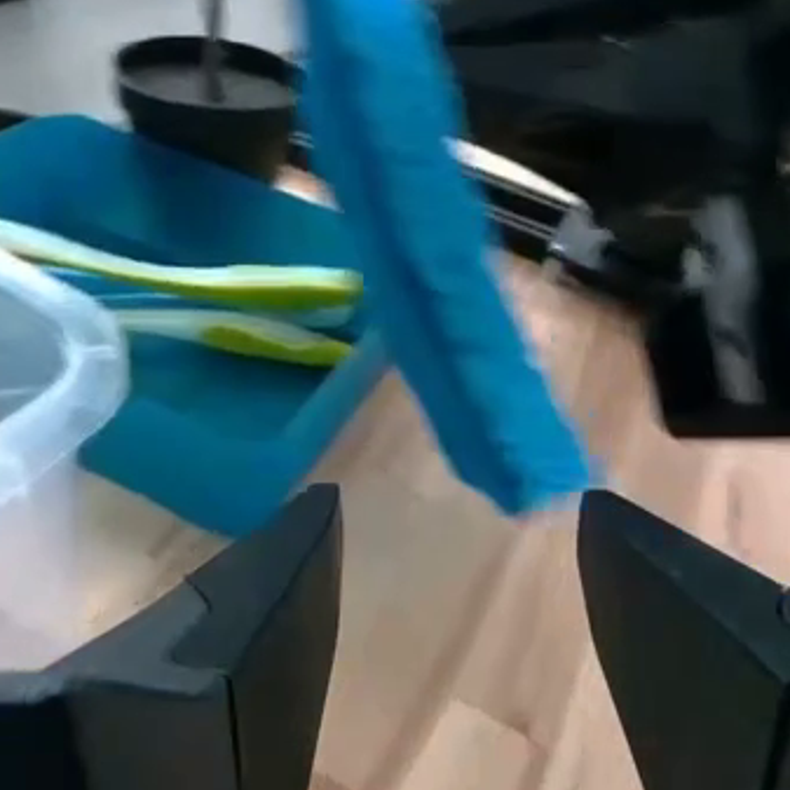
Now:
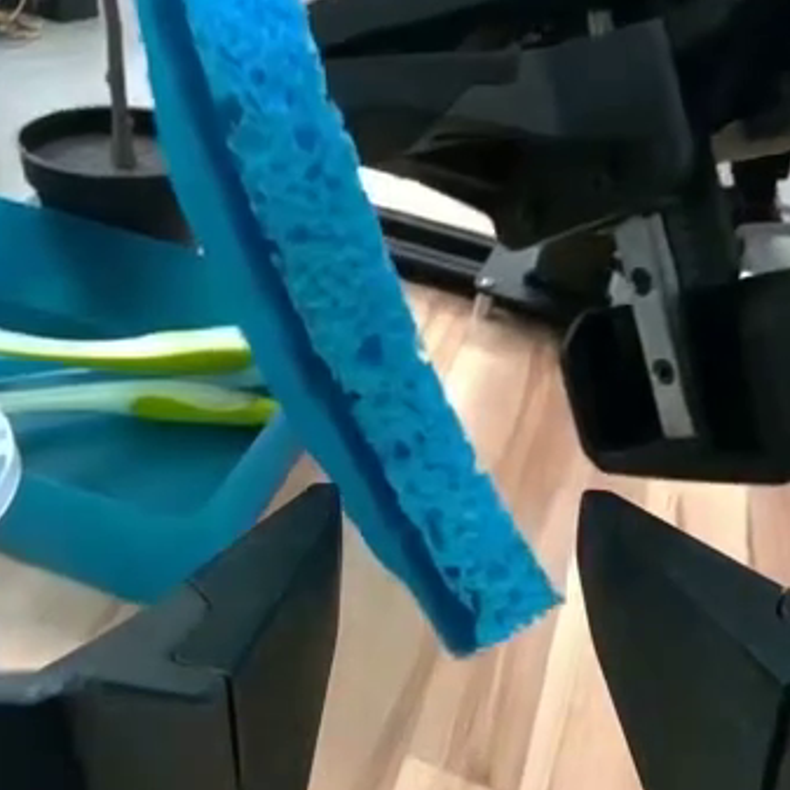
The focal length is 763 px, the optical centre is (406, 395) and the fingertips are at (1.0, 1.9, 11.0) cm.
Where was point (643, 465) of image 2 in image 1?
[707, 427]
